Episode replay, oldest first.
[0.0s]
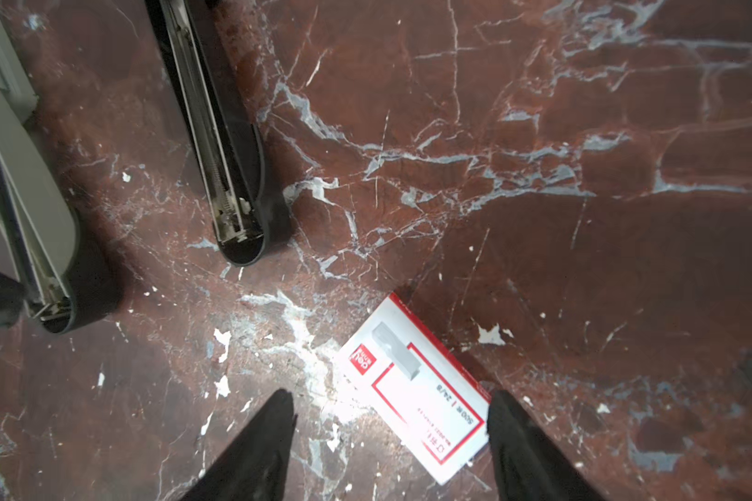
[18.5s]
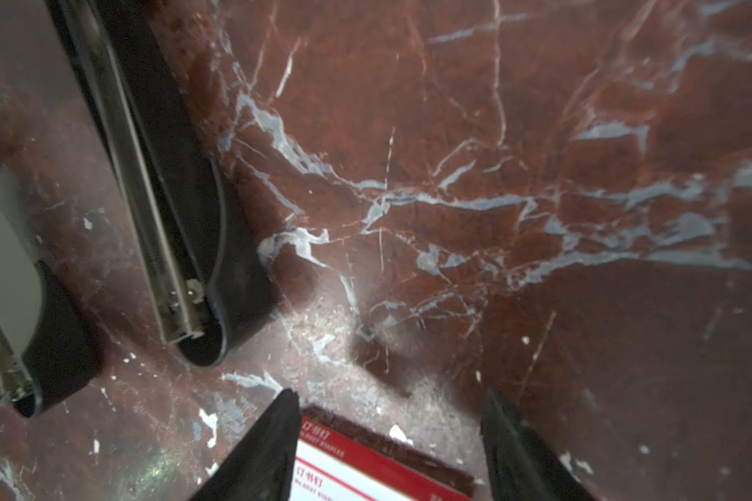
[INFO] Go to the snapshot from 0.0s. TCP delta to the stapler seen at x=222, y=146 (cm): left 7.2, up 5.4 and forward 7.9
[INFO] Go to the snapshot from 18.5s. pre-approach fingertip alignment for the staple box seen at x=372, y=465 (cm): left 0.4 and down 3.1
